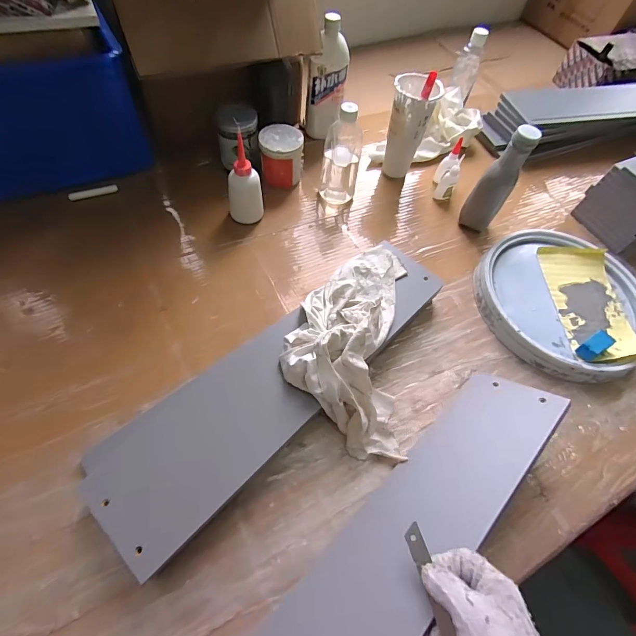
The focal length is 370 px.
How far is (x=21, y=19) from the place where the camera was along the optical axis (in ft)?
1.718

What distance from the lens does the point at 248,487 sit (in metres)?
0.472

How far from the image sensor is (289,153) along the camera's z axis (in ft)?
2.350

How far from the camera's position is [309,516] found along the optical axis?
17.90 inches

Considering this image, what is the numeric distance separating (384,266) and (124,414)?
0.451 meters

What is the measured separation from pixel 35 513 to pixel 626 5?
189.3 cm

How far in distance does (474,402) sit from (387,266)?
0.248 meters

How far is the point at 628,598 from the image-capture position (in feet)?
3.713

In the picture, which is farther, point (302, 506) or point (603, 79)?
point (603, 79)

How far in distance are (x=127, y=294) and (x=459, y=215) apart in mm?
669

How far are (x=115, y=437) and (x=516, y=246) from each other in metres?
0.756

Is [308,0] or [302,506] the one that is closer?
[302,506]

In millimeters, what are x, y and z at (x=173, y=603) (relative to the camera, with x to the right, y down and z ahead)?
(-156, 309, 395)

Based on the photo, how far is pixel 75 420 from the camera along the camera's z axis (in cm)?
49.5

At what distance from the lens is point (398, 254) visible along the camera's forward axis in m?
0.628

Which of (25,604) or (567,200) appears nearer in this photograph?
(25,604)

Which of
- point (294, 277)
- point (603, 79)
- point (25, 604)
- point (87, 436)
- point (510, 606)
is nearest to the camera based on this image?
point (510, 606)

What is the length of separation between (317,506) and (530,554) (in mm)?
274

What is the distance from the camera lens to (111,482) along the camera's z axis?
16.34 inches

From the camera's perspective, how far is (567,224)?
2.718ft

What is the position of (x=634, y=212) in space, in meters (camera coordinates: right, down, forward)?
(0.627, -0.208, 0.737)

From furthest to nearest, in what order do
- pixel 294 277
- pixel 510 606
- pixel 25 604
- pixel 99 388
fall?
pixel 294 277 → pixel 99 388 → pixel 25 604 → pixel 510 606

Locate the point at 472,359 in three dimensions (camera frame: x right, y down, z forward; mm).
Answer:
(253, 68, 605)
